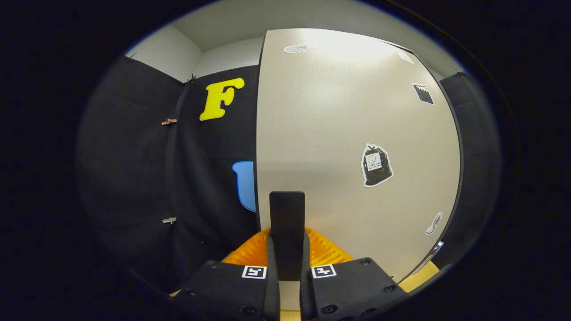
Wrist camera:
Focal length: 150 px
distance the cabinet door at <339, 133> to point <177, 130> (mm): 907
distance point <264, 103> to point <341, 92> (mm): 103
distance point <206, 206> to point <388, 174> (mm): 817
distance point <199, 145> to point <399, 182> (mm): 862
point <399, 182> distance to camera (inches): 5.5
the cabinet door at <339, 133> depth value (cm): 15.6
